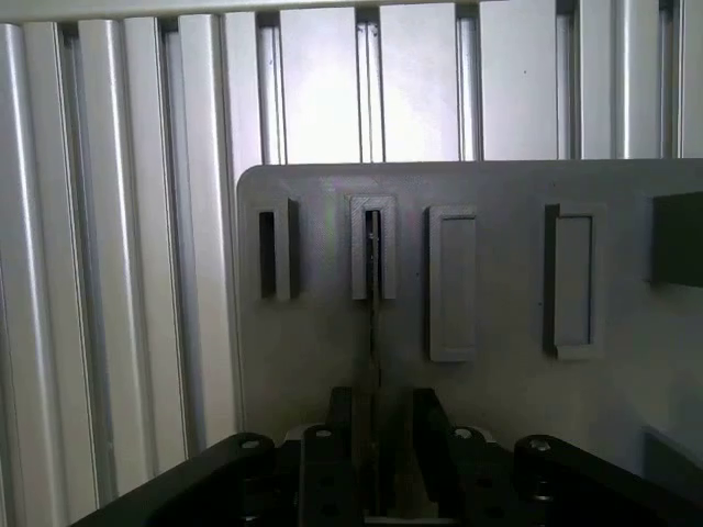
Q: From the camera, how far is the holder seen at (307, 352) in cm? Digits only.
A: 17.2
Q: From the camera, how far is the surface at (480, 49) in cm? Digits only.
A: 17.2
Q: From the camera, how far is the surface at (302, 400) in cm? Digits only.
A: 17.3
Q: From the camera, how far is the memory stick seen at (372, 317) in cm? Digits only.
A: 16.6
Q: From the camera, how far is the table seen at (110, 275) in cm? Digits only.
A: 17.8
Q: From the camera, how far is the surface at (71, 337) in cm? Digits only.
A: 17.9
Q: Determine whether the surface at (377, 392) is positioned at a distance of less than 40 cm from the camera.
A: Yes.
